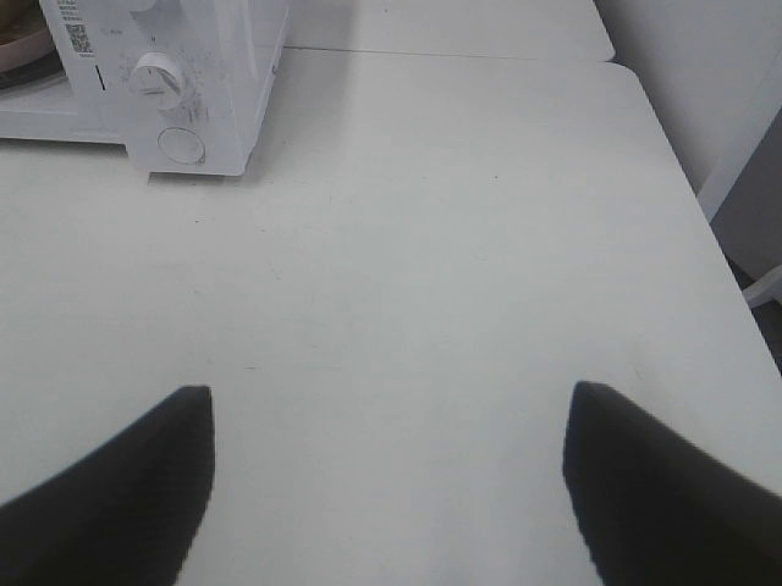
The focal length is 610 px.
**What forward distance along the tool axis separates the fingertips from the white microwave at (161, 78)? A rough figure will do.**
Around 35 cm forward.

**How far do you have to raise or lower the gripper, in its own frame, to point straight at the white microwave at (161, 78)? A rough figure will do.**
Should be 4 cm up.

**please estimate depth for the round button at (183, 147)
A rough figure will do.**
Somewhere near 50 cm.

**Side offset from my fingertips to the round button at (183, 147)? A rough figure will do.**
16 cm to the left or so.

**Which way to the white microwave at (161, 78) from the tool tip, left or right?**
Left, that's it.

